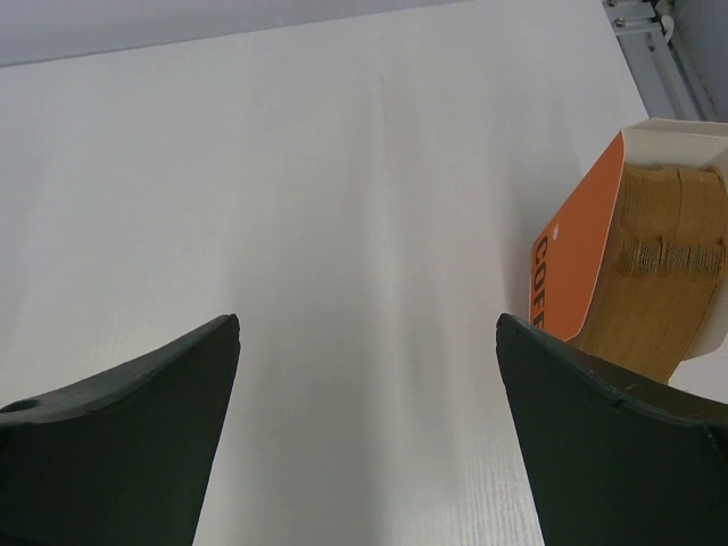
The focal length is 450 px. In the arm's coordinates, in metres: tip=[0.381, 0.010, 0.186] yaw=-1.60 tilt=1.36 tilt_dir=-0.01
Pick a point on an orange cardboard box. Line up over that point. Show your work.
Orange cardboard box: pixel (567, 255)
Where the gripper would land: (397, 411)
Offset right in the picture ≈ 0.104 m
Offset up in the picture ≈ 0.071 m
Picture right, in the arm's axes = (cos(yaw), sin(yaw)) = (cos(-1.60), sin(-1.60)) = (-0.029, -1.000)
Picture up, in the arm's axes = (-sin(yaw), cos(yaw)) = (1.000, -0.029)
Move = offset right × picture right + offset up × picture up = 0.104 × (-0.029, -1.000) + 0.071 × (1.000, -0.029) = (0.068, -0.106) m
New position = tip + move = (0.381, 0.010) + (0.068, -0.106) = (0.449, -0.096) m
Length of the move = √(0.068² + (-0.106)²) = 0.126 m
Lined up to begin with (within 0.02 m)? 0.126 ≥ 0.02, so no
